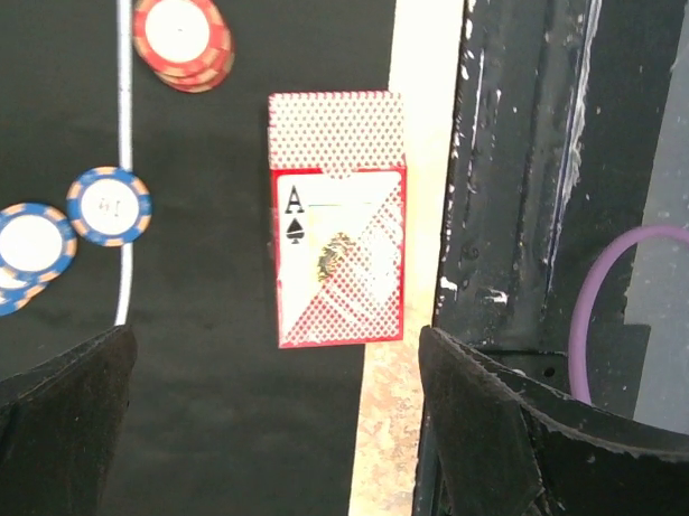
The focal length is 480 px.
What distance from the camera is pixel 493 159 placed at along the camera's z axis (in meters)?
0.26

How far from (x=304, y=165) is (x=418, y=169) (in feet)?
0.21

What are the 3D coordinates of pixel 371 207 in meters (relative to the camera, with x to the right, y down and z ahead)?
(0.012, -0.024, 0.235)

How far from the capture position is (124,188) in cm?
23.0

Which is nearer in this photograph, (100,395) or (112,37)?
(100,395)

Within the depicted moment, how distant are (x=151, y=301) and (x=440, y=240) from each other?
0.16 meters

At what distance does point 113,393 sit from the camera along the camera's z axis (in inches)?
4.89

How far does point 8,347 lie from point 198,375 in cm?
10.1

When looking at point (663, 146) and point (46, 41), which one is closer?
point (46, 41)

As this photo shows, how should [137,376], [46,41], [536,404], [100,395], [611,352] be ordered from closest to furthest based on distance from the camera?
1. [536,404]
2. [100,395]
3. [46,41]
4. [137,376]
5. [611,352]

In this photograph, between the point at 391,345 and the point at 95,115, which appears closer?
the point at 95,115

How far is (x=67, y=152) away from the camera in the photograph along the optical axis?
225 millimetres

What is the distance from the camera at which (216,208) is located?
24.3 cm

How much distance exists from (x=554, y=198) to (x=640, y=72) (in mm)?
75

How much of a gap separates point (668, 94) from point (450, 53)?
0.12m

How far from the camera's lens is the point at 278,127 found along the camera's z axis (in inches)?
8.77

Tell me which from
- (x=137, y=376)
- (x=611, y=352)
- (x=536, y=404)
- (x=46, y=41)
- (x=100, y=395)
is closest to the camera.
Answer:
(x=536, y=404)

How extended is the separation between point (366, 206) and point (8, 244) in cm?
17.5

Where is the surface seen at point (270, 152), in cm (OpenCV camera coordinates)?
(-3.5, -5.0, 22.6)

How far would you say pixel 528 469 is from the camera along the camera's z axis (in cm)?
8.3

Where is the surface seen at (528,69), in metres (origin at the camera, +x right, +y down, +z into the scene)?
(0.093, -0.096, 0.252)

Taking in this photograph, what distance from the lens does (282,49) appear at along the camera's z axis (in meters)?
0.23

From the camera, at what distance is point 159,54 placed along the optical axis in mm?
212
